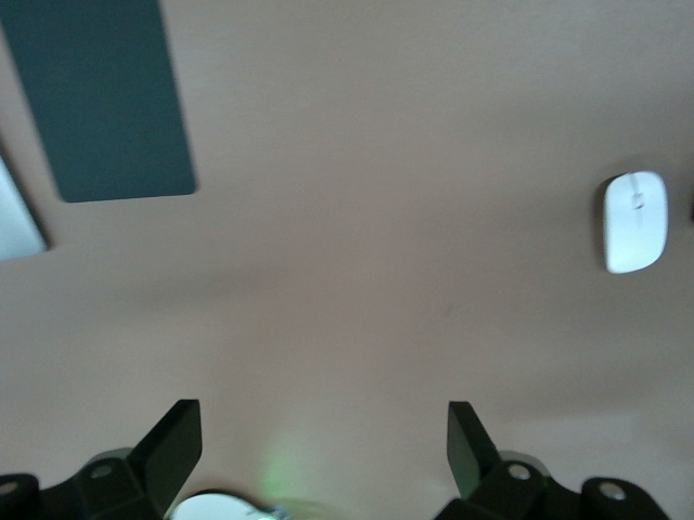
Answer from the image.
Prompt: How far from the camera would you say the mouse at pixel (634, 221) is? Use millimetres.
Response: 430 millimetres.

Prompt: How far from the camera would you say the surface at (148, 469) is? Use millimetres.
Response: 114 millimetres.

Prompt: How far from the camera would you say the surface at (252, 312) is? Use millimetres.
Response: 514 millimetres.

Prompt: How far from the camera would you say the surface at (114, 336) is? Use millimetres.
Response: 534 millimetres.

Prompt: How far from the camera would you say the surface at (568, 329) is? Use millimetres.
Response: 510 millimetres.

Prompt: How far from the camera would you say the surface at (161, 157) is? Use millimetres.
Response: 445 millimetres.

